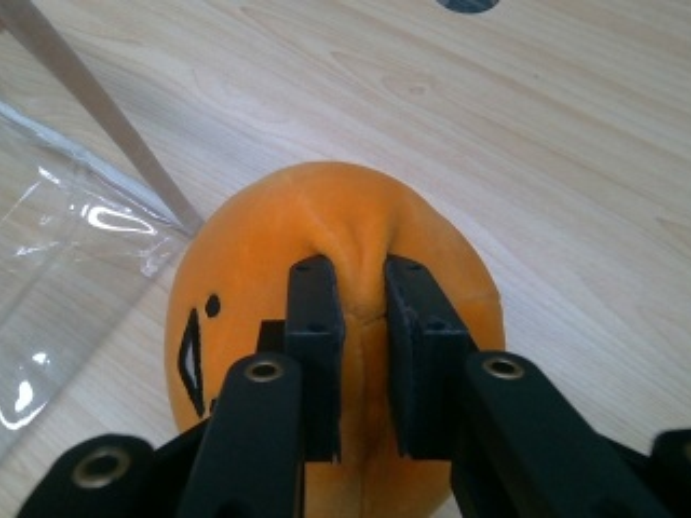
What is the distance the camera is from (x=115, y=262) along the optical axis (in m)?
0.251

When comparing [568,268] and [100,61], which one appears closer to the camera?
[568,268]

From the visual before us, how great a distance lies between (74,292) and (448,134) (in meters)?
0.232

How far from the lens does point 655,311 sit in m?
0.252

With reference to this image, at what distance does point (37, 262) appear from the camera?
249 mm

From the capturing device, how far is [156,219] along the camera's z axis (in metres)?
0.261

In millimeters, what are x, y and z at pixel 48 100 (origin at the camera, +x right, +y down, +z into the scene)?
(-192, -103, 290)

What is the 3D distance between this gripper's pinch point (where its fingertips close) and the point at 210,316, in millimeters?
39

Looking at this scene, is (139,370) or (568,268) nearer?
(139,370)

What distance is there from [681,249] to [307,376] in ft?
0.884

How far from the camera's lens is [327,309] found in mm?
80

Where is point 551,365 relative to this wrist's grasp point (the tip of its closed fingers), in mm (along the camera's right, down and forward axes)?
(101, 47, 128)

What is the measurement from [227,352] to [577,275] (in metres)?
0.212

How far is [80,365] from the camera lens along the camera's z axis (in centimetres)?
23.1

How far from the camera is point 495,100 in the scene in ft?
0.979

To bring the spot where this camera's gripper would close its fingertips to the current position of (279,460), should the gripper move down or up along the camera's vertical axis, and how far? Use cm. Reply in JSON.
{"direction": "down", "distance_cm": 1.6}

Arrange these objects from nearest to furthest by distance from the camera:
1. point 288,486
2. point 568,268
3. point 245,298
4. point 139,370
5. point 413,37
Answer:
point 288,486 < point 245,298 < point 139,370 < point 568,268 < point 413,37

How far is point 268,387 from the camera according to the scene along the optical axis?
6.5 cm

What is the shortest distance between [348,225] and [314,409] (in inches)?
1.95

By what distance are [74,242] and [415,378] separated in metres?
0.244

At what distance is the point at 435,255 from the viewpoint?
0.130m

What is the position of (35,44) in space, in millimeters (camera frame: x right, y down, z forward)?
(-90, -62, 129)

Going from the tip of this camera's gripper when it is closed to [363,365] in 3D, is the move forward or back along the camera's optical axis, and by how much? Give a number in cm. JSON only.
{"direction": "back", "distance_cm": 2.2}

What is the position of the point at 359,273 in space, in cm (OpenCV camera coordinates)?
(0.3, 0.3, 9.9)

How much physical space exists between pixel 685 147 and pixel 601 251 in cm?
9.1

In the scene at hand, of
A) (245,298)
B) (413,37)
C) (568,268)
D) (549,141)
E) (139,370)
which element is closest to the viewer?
(245,298)

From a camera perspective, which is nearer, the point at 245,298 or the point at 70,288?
the point at 245,298
